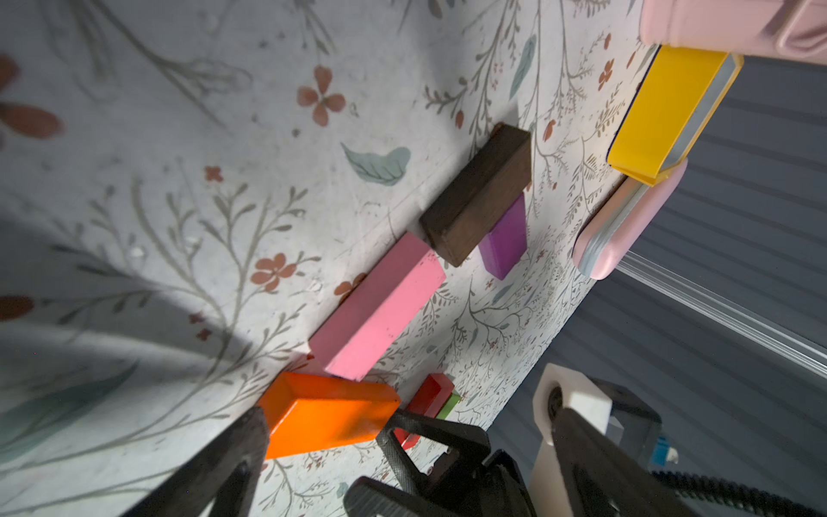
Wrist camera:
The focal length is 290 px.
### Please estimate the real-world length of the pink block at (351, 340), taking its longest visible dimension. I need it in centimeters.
5.9 centimeters

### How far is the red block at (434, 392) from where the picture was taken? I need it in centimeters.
22.5 centimeters

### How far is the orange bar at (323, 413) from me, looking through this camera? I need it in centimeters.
12.3 centimeters

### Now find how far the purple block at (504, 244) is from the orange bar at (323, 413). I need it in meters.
0.123 meters

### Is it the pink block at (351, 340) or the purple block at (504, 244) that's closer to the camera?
the pink block

